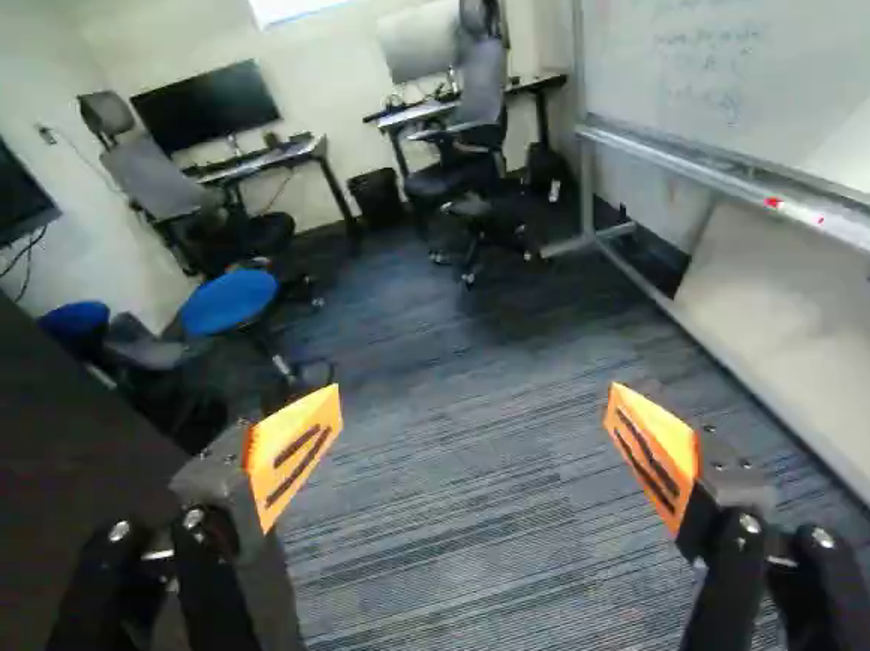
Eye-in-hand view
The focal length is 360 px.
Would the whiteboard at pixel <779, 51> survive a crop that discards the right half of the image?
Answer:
no
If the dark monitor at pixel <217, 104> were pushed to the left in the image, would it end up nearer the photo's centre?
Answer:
no
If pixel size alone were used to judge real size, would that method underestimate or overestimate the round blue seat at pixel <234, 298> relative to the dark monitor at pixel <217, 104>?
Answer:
overestimate
